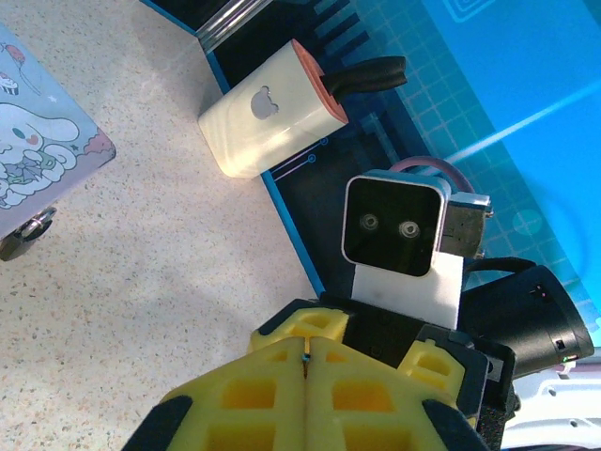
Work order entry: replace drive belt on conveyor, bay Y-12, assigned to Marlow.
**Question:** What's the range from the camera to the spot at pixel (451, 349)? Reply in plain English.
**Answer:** The image puts the spot at pixel (451, 349) at a depth of 13.5 cm.

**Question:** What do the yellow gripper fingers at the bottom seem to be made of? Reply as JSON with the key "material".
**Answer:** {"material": "plastic or rubber"}

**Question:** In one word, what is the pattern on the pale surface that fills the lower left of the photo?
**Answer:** Speckled

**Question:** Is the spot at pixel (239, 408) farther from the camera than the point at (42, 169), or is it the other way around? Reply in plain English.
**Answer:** Looking at the spot at pixel (239, 408) and the point at (42, 169), the one further back is the point at (42, 169).

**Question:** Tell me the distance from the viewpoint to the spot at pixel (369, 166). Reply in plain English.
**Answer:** The distance between the lens and the spot at pixel (369, 166) is 70.9 cm.

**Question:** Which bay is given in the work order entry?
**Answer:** Bay Y-12

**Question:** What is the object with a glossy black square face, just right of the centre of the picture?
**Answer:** It looks like a small camera module with two round lenses.

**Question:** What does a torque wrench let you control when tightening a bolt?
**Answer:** How much turning force is applied

